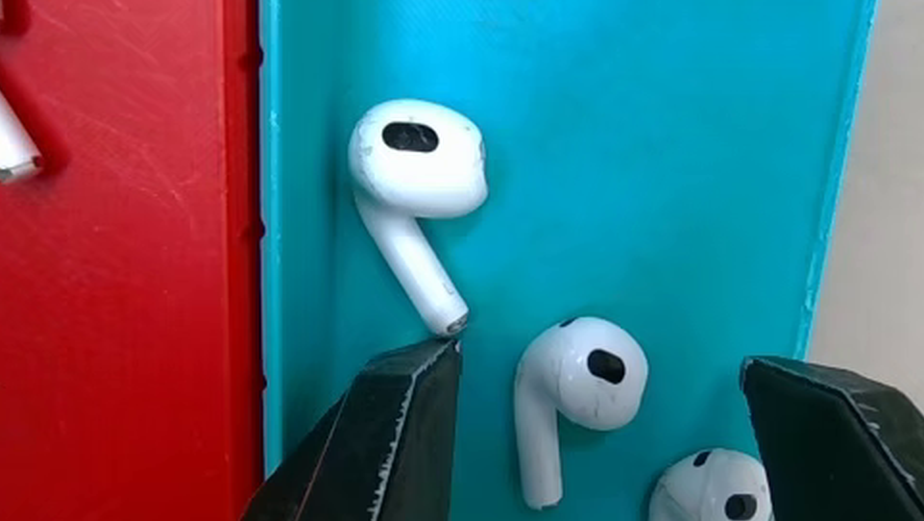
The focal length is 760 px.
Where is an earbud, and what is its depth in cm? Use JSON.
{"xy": [415, 154], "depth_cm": 9.0}
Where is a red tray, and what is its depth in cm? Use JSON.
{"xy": [104, 291], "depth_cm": 9.6}
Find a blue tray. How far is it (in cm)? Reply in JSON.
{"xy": [646, 35], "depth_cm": 9.9}
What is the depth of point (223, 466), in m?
0.102
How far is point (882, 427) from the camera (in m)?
0.072
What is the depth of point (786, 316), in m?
0.111
